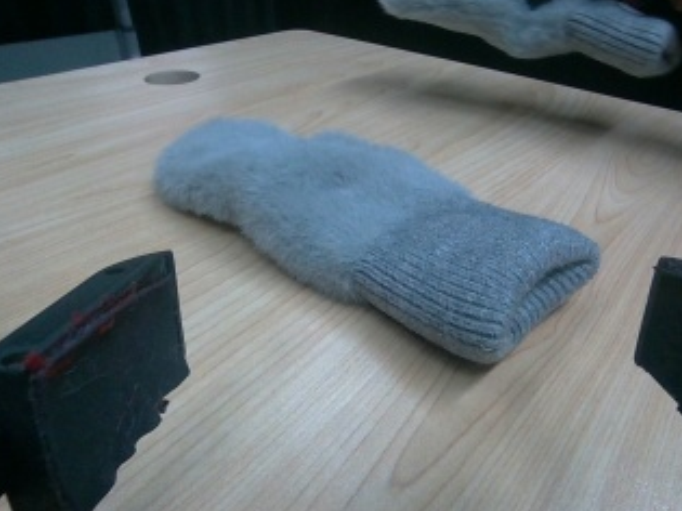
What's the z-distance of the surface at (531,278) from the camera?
15.5 cm
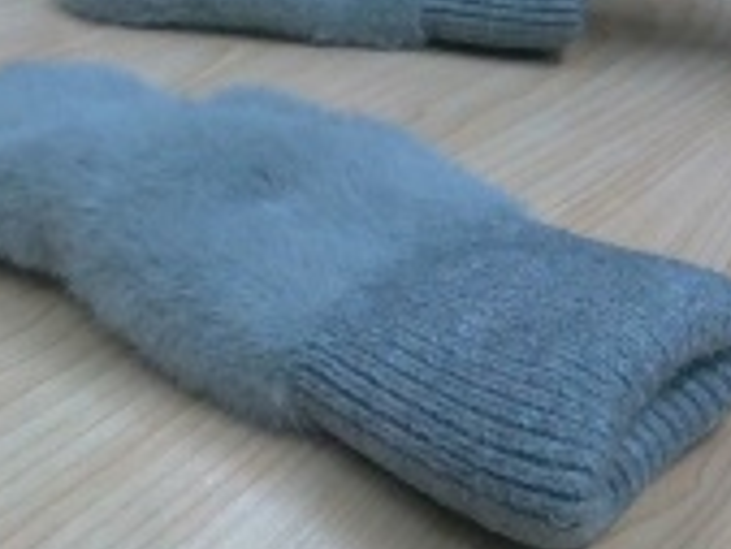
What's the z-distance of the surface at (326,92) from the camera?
34.3 cm
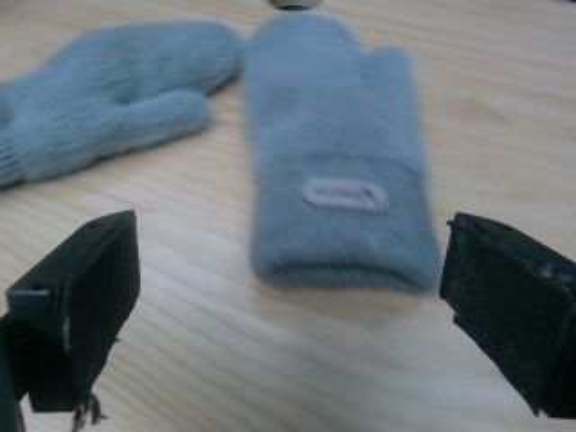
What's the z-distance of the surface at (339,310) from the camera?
18.1 cm
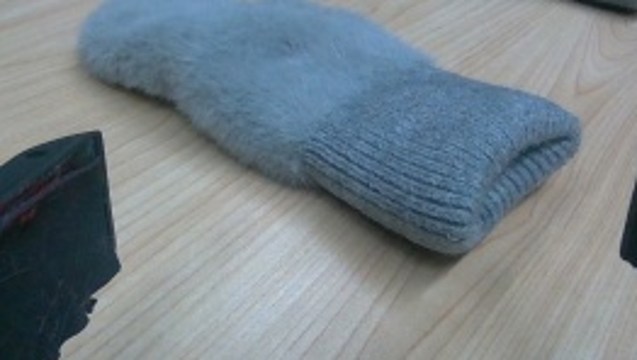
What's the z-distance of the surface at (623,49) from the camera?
28.4 cm
